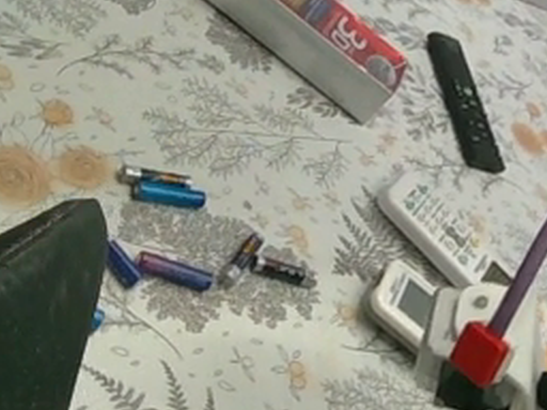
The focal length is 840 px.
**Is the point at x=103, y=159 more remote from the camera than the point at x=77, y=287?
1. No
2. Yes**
2

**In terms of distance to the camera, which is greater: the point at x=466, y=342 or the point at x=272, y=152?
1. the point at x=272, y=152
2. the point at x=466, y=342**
1

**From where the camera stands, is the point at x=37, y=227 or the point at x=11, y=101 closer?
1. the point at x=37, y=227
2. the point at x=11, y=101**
1

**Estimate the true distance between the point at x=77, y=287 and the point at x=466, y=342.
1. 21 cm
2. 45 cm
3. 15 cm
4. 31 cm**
1

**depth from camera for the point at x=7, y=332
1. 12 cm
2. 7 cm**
1

